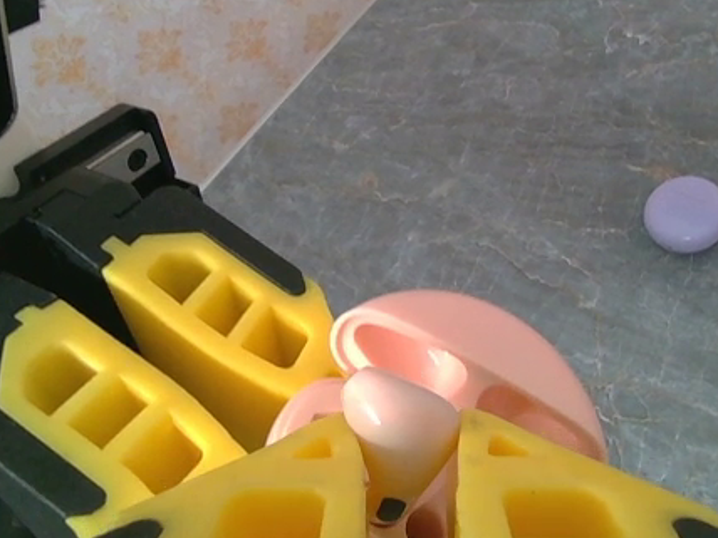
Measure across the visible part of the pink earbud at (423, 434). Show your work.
True span ≈ 1.2 cm
Endpoints: (363, 450), (459, 426)
Apparent span = √((459 − 363)² + (450 − 426)²) = 99 px
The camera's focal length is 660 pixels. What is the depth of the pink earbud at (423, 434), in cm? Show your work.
Depth = focal length × true span ÷ apparent span = 660 × 1.2 ÷ 99 = 8.0 cm
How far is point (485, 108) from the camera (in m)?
0.542
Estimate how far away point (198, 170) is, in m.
0.752
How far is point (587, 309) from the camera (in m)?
0.412
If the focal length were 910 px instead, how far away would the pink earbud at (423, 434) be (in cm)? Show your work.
Depth = focal length × true span ÷ apparent span = 910 × 1.2 ÷ 99 = 11.0 cm
